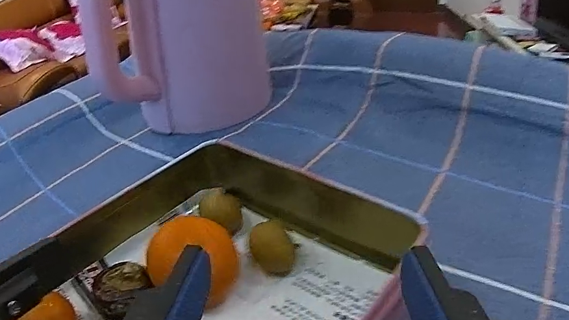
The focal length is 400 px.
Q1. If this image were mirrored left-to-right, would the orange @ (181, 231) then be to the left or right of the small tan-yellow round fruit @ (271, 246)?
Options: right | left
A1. right

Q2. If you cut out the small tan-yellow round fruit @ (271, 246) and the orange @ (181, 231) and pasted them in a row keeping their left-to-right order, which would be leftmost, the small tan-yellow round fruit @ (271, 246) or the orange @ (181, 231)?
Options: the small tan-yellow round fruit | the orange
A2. the orange

